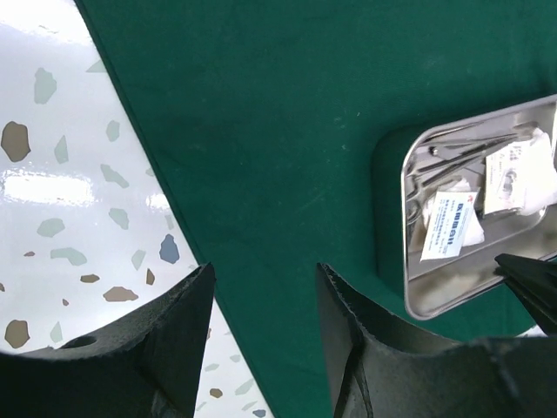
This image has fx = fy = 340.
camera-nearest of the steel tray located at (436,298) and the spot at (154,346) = spot at (154,346)
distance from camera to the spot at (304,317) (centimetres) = 29.5
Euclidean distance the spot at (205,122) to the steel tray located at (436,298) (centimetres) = 25.7
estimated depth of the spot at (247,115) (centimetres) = 21.6
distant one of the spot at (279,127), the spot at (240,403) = spot at (240,403)
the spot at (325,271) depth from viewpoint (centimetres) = 13.2
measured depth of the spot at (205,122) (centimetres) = 20.7
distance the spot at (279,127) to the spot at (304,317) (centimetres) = 16.4
